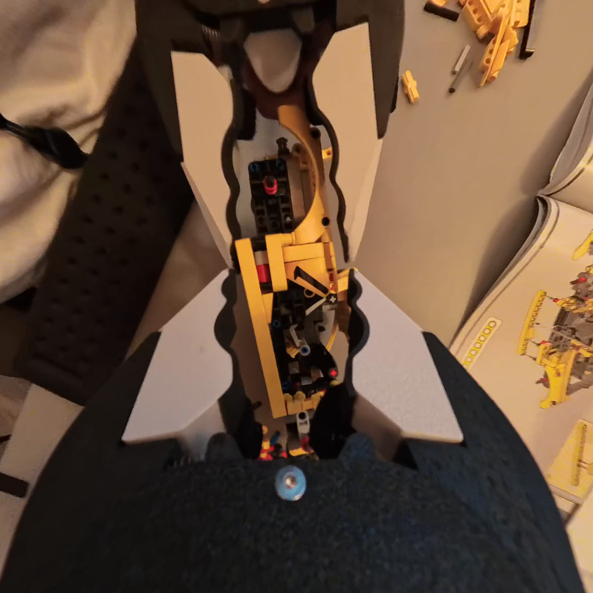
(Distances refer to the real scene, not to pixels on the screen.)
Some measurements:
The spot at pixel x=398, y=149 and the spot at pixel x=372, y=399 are 26.0cm apart.
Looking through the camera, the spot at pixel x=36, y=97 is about 21.0cm away.
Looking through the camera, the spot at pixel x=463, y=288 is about 26.0cm away.
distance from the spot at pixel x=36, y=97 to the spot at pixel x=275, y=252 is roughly 24.5cm
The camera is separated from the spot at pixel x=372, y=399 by 6.9cm.
